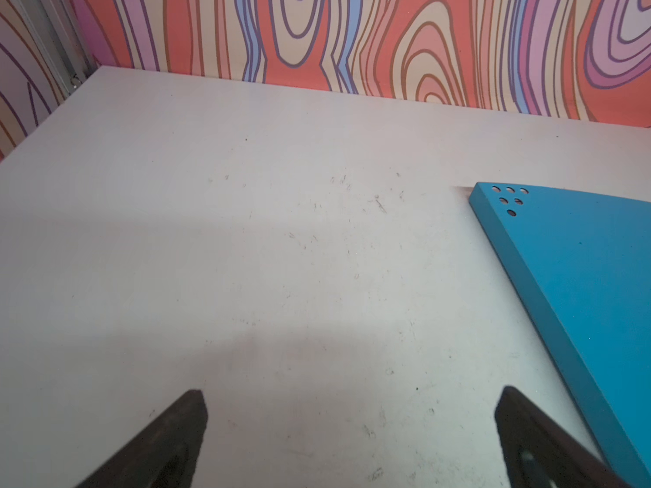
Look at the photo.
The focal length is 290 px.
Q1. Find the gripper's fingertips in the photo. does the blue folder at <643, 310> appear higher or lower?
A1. higher

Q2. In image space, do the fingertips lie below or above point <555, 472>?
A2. above

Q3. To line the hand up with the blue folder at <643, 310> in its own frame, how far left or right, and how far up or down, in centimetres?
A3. 21.6 centimetres to the right, 4.6 centimetres down

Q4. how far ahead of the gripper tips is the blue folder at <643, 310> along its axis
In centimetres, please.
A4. 10.2 centimetres

